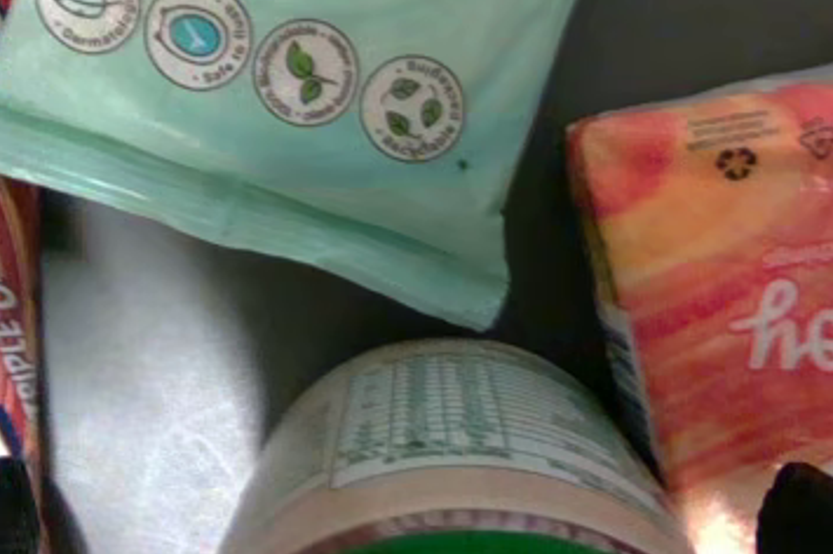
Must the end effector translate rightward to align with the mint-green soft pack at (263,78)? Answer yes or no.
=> No
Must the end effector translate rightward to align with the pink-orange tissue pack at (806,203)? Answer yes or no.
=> Yes
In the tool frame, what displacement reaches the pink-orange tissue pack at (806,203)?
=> Right 5.3 centimeters / up 3.4 centimeters / forward 1.7 centimeters
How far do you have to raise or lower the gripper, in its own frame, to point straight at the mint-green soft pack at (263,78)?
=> Up 4.6 centimeters
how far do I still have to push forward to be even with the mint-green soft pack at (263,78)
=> 3.2 centimeters
